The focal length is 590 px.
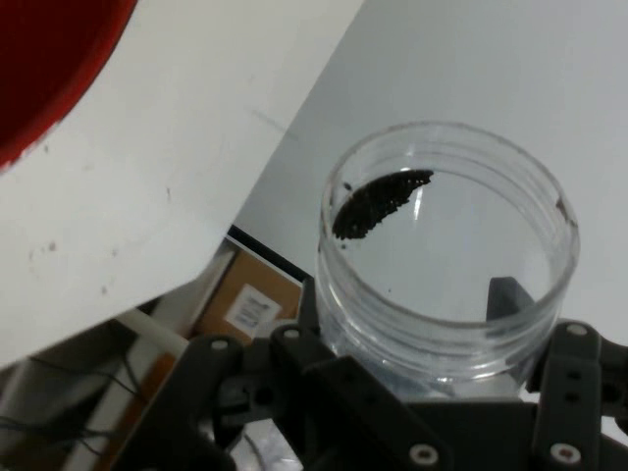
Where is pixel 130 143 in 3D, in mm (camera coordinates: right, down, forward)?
(-124, -61, 402)

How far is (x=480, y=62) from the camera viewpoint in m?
0.956

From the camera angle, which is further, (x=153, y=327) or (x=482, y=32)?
(x=153, y=327)

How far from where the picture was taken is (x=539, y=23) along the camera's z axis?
91.6cm

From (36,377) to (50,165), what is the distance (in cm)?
106.3

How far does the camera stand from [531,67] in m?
0.937

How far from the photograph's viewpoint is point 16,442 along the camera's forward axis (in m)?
1.381

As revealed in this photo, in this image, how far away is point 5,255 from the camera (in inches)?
13.68

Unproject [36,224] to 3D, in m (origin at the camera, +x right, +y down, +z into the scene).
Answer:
(-0.166, -0.006, 0.358)

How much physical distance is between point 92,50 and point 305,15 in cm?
38.5

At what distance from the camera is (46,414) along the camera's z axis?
1410 mm

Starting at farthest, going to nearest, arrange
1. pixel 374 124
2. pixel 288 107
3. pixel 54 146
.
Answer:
1. pixel 374 124
2. pixel 288 107
3. pixel 54 146

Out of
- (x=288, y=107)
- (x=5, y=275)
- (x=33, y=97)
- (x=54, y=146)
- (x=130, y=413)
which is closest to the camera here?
(x=33, y=97)

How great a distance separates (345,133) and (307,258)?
24.4 cm

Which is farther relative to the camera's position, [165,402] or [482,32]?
[482,32]

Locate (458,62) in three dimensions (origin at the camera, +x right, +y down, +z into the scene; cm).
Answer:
(23.3, -28.0, 96.7)

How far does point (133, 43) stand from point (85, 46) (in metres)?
0.138

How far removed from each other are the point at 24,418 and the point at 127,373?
1.034 feet

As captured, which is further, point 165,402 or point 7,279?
point 7,279

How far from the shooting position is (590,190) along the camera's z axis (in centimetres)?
96.4

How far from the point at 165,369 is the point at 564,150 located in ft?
2.721

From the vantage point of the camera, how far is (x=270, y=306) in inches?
49.70

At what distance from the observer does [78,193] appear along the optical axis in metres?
0.381
